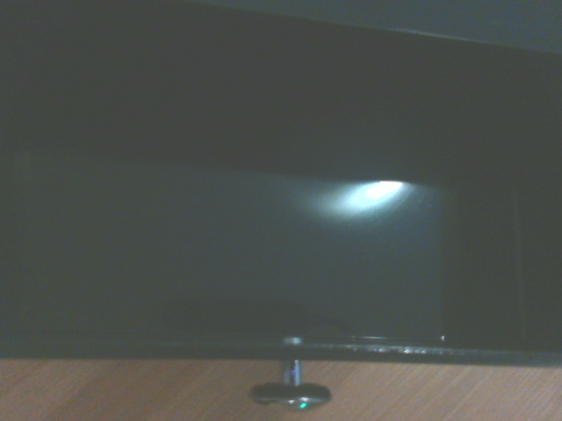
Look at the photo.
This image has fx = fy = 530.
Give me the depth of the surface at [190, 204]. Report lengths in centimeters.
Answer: 25.3 cm.
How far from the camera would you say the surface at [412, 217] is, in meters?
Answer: 0.273 m.
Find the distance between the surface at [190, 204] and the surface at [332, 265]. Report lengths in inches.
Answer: 3.0 in.
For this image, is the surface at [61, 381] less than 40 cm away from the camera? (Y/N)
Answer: Y.
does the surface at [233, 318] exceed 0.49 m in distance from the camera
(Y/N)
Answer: N.
